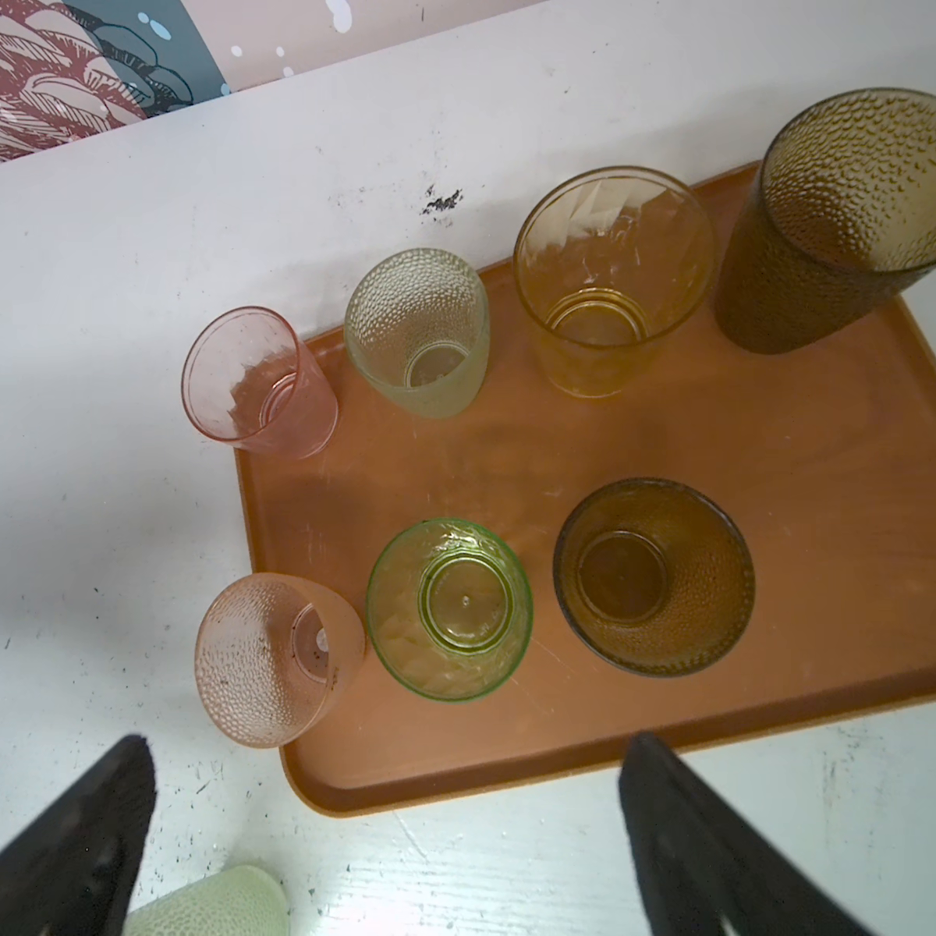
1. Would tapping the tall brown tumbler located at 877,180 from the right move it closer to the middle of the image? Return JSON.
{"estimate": "yes"}
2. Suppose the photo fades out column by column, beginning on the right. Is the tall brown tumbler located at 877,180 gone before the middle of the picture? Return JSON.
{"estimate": "yes"}
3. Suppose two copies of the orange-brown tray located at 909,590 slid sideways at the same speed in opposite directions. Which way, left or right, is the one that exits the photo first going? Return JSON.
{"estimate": "right"}
